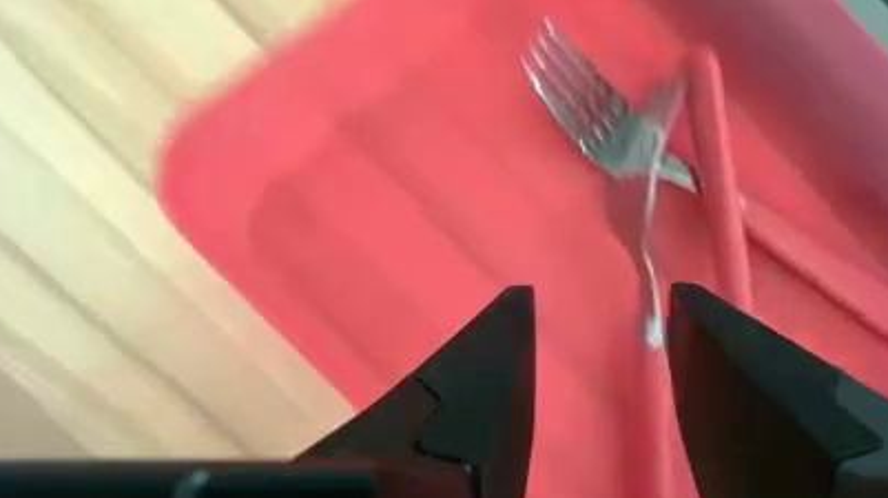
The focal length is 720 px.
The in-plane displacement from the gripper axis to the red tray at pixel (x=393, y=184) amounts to 2.4 inches to the left and 1.1 inches down.
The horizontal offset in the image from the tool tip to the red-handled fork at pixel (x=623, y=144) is 0.7 inches to the right.
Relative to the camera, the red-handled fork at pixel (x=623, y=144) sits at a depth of 10.2 inches.
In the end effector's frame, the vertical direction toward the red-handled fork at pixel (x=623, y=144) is down.
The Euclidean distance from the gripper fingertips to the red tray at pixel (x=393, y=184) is 5.6 inches.
